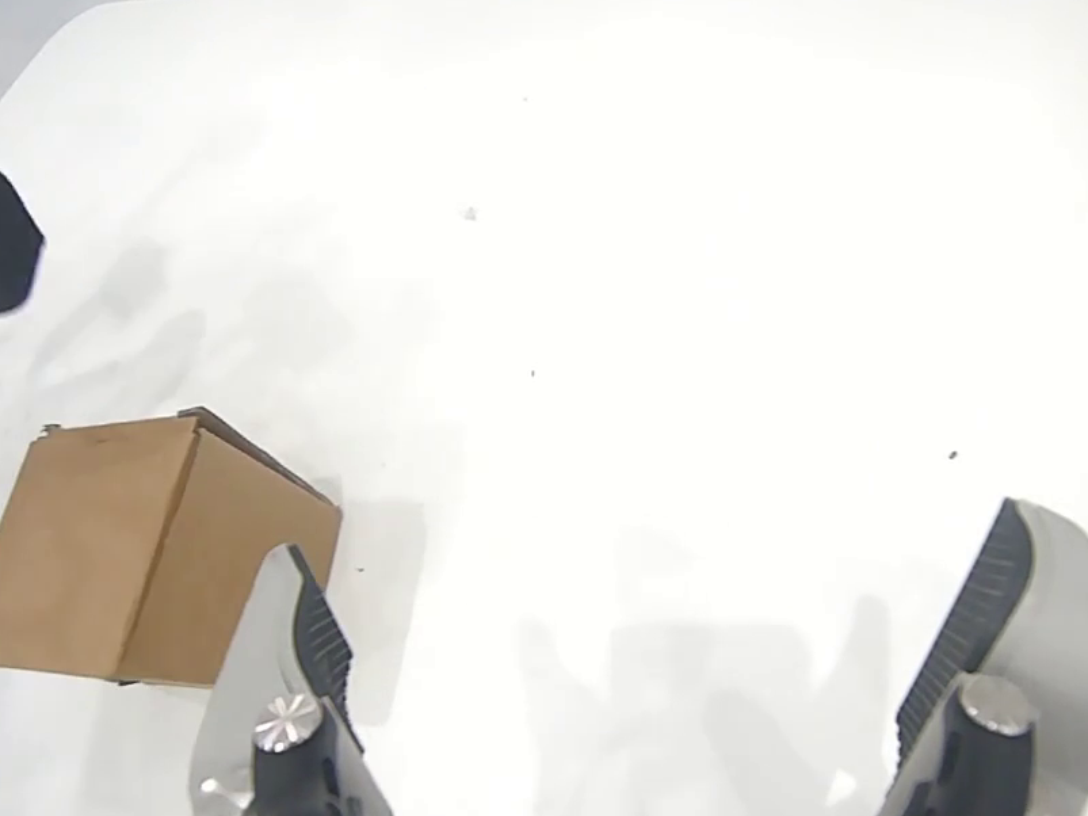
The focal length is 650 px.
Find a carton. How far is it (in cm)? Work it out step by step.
Position in the image: (125, 555)
Edge pixels: (140, 681), (166, 416)
Span in pixels = √((166 − 140)² + (681 − 416)²) = 266 px
Physical span ≈ 8.2 cm
Depth = focal length × physical span ÷ span in pixels = 650 × 8.2 ÷ 266 = 20.0 cm
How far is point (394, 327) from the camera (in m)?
0.316
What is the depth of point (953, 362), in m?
0.251
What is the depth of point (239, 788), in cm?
7.5
